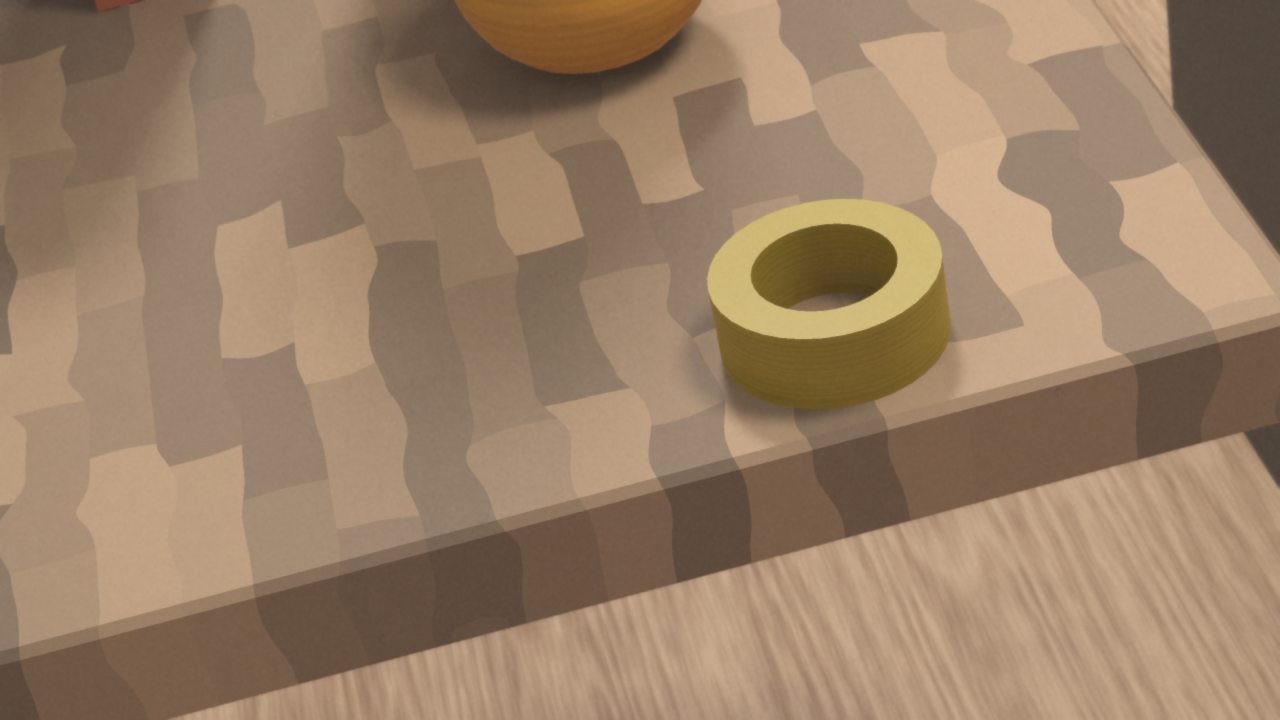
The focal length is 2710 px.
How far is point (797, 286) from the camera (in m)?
0.605
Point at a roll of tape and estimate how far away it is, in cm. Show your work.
Position in the image: (839, 340)
Edge pixels: (714, 323), (945, 285)
Span in the image = √((945 − 714)² + (323 − 285)²) = 234 px
Actual span ≈ 5.0 cm
Depth = focal length × actual span ÷ span in the image = 2710 × 5.0 ÷ 234 = 57.9 cm
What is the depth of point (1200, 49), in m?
1.559
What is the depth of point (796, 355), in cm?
56.8
